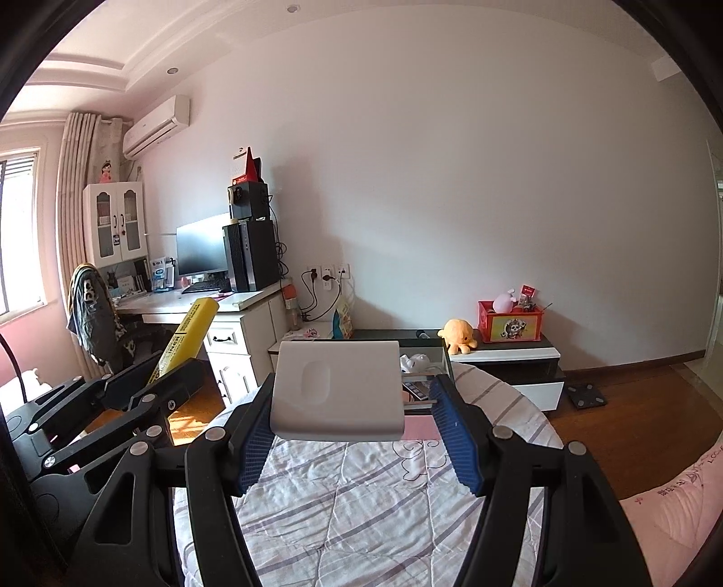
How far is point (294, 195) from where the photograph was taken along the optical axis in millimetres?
1483

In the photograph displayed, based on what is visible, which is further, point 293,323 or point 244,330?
point 293,323

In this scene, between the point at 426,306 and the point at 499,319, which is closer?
the point at 499,319

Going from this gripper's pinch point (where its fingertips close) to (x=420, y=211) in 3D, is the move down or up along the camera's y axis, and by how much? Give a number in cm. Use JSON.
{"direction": "up", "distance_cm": 54.8}

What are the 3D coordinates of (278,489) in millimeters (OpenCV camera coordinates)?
(-94, 219, 277)

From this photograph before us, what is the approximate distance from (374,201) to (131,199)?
2.06m

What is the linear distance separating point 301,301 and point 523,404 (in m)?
1.40

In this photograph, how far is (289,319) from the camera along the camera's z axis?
1.55m

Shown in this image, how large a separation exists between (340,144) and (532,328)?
4.598ft

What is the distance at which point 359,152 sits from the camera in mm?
1341

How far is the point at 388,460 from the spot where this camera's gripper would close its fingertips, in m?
0.25

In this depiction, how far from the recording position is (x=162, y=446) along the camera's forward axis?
71 mm

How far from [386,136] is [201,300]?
1482mm

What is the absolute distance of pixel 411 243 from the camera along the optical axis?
1419 mm

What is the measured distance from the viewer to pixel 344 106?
127.5 cm

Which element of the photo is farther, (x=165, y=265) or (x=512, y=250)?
(x=165, y=265)

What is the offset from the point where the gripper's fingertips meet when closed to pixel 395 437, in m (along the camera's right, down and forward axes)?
(0.012, 0.007, -0.042)

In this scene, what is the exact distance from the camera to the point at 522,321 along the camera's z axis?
3.904 ft

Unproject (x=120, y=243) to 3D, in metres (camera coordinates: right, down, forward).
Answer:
(-1.910, -0.538, 1.606)

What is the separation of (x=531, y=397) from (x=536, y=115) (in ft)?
5.03

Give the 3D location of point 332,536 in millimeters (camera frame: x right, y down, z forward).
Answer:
(-24, 231, 213)

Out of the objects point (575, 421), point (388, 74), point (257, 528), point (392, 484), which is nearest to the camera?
point (257, 528)

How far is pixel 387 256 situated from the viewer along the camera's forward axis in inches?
57.76

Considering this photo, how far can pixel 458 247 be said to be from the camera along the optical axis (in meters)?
1.37

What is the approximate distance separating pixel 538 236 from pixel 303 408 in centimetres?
158.7

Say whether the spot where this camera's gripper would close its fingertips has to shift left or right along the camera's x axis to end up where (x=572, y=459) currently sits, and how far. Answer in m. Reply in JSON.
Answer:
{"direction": "right", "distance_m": 0.061}

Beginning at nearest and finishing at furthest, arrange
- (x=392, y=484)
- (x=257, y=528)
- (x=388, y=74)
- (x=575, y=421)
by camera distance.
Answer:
(x=257, y=528) < (x=392, y=484) < (x=575, y=421) < (x=388, y=74)
